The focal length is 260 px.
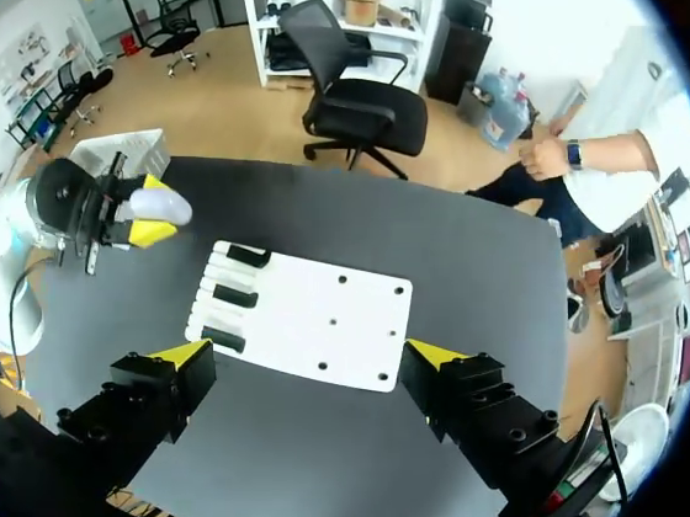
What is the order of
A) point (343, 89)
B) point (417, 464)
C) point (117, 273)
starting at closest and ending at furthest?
1. point (417, 464)
2. point (117, 273)
3. point (343, 89)

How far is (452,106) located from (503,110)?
481mm

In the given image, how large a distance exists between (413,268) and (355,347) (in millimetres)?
144

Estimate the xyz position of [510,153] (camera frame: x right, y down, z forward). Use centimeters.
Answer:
(129.1, -78.3, 158.5)

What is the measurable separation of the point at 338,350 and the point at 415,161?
4.531ft

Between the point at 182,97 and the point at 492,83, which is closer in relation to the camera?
the point at 492,83

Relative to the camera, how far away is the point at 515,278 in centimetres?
39.2

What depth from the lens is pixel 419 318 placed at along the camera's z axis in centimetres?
35.6

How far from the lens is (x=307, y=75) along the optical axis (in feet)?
5.432

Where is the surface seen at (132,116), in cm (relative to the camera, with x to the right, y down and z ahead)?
(-189.0, -131.2, 150.8)

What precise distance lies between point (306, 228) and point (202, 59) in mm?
2883

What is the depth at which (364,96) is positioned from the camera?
1034 millimetres

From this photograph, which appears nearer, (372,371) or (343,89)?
(372,371)

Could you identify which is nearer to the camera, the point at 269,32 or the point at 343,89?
the point at 343,89

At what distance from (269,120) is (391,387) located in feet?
5.570

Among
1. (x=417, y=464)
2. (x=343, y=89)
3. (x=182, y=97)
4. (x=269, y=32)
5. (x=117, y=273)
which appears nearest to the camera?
(x=417, y=464)

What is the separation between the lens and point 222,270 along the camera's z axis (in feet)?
1.144

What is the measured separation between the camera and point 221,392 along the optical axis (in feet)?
0.969

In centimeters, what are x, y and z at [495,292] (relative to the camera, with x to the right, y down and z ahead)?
(25.2, 5.6, 38.0)

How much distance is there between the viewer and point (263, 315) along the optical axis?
33.2 centimetres

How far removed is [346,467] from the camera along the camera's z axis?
0.273 m

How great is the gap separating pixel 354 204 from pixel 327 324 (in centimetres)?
19.3

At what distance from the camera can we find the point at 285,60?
4.696 ft
